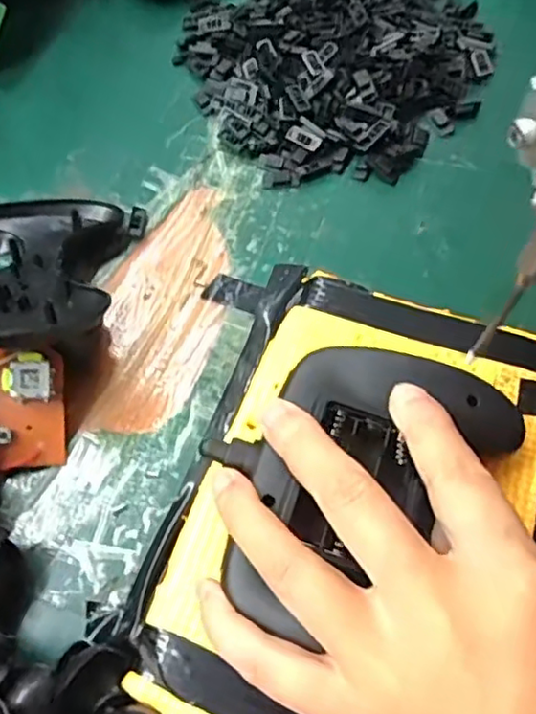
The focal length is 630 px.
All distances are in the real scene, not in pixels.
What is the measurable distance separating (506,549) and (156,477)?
14.4 centimetres

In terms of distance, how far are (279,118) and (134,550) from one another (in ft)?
0.807

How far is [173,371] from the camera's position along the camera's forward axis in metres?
0.289

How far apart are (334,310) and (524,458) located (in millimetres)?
99

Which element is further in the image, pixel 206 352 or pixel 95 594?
pixel 206 352

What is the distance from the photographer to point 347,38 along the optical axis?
378 mm

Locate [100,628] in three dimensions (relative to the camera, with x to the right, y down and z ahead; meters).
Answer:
(-0.063, 0.102, 0.228)

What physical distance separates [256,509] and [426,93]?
10.93 inches

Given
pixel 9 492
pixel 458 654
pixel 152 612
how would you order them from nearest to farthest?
pixel 458 654 → pixel 152 612 → pixel 9 492

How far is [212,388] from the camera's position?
0.927 ft

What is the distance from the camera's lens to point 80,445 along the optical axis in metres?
0.269

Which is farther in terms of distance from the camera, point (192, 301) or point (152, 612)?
point (192, 301)

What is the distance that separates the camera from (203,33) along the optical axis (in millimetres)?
405

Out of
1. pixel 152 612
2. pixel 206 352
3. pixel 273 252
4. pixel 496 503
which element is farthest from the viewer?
pixel 273 252

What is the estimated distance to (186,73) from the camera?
15.45 inches

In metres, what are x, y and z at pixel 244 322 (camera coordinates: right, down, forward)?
(-0.012, -0.016, 0.301)

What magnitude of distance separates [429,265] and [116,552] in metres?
0.199

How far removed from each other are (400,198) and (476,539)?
0.213 m

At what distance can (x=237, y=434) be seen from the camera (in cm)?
25.9

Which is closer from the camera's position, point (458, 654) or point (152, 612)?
point (458, 654)

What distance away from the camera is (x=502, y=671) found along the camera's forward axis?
0.151 meters

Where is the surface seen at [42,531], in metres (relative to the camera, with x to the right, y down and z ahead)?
(-0.093, 0.072, 0.250)

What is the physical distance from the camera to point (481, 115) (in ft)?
1.206
